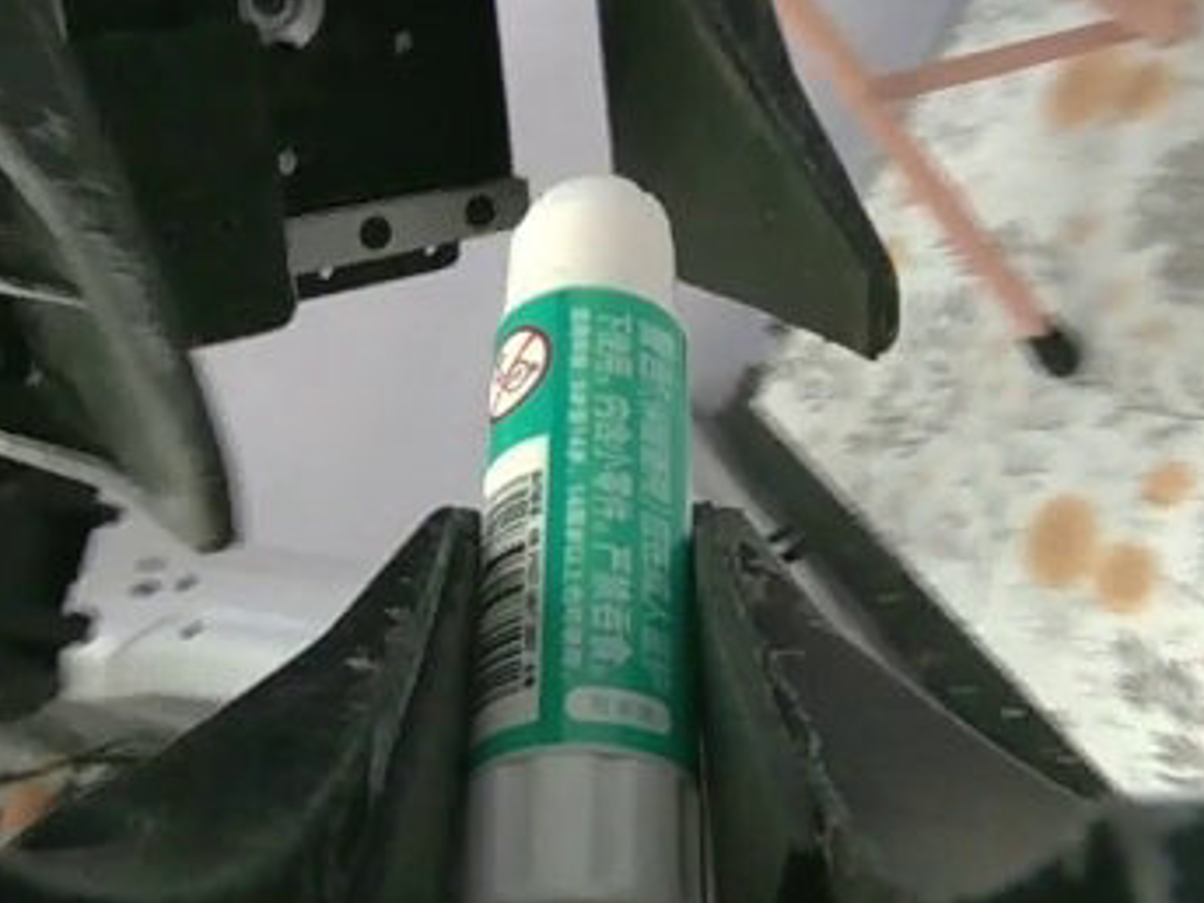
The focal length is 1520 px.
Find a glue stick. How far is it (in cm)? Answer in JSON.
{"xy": [586, 813], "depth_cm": 11.3}
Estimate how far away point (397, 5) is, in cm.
26.0
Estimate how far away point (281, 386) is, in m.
0.879
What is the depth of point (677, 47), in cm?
23.0
